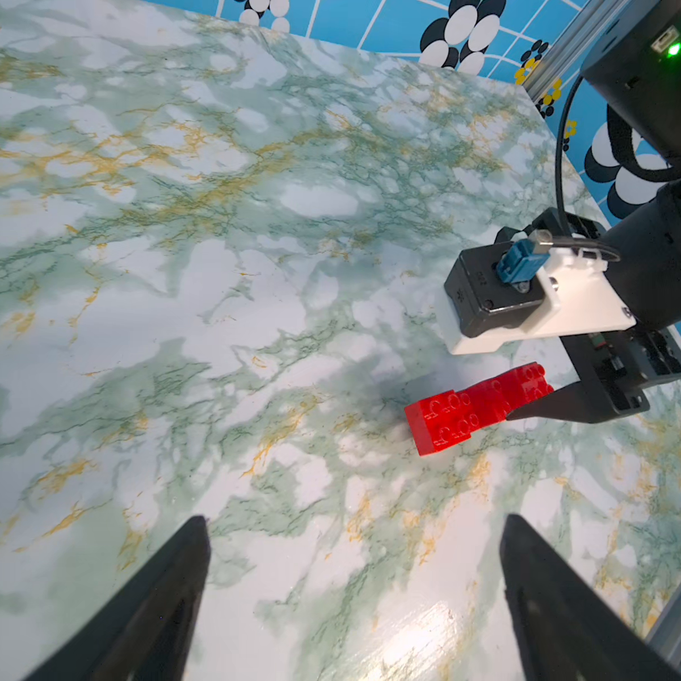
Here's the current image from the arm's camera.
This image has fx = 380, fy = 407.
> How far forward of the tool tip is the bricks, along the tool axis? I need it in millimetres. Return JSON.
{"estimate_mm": 180}
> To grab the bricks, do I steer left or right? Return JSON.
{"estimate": "right"}
